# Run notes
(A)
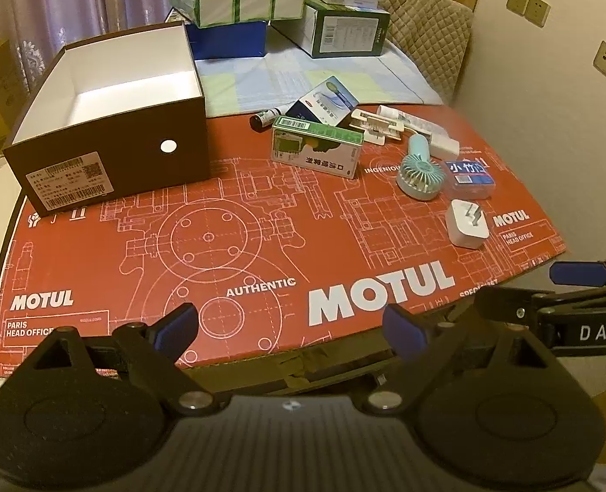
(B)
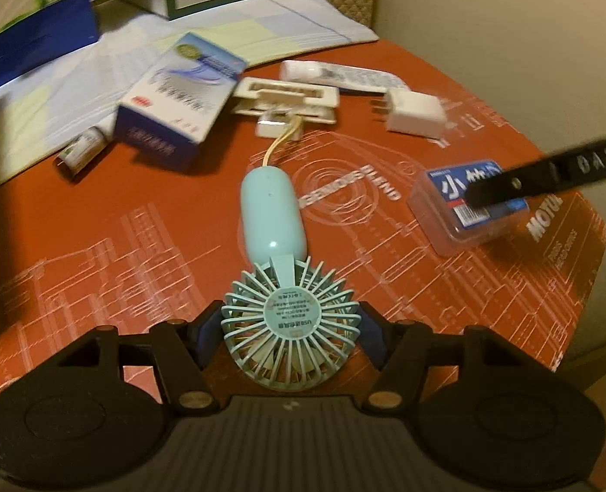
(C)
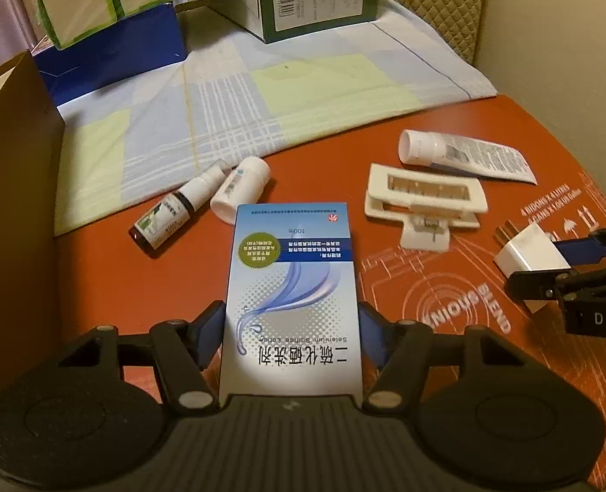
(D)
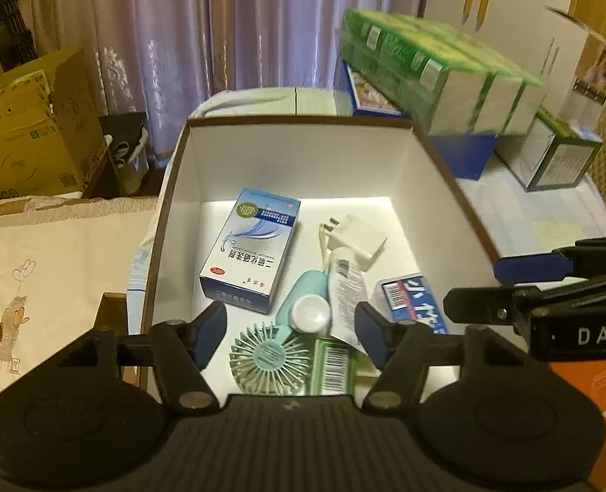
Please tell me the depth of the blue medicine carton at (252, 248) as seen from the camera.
About 0.293 meters.
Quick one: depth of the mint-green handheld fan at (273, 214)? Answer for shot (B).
About 0.167 meters.
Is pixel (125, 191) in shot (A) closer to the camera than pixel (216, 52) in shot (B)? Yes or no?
No.
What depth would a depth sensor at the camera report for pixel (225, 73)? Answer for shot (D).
About 1.206 meters.
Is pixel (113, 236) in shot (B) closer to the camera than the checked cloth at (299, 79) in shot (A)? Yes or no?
Yes.
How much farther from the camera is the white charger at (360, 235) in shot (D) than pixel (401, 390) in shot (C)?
0.269 meters.
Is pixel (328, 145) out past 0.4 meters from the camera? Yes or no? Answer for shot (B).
No.
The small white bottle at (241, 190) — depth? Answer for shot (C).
About 0.213 meters.
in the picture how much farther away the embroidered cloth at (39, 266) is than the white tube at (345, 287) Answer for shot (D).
About 0.325 meters.
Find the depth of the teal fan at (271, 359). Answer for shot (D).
About 0.237 meters.
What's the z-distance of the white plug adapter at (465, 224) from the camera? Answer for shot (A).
About 0.362 meters.
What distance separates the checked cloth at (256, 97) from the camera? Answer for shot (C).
About 0.303 meters.
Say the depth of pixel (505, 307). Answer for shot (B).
About 0.187 meters.
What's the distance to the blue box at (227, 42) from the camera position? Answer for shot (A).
About 0.579 meters.
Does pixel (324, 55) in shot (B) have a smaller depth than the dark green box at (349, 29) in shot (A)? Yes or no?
Yes.
